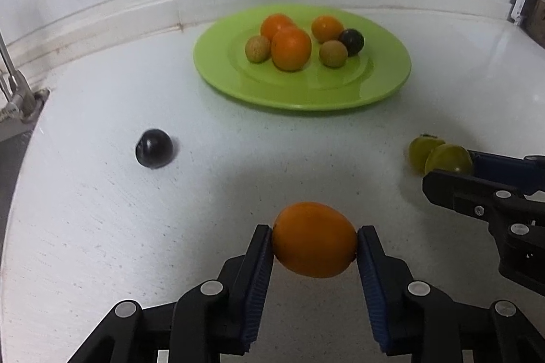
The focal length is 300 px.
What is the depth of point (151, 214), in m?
0.17
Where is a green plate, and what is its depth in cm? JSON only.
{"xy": [370, 76], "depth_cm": 26.6}
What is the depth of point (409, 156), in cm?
20.3
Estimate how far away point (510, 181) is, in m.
0.14
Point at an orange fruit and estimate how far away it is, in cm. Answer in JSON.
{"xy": [313, 240], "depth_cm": 10.5}
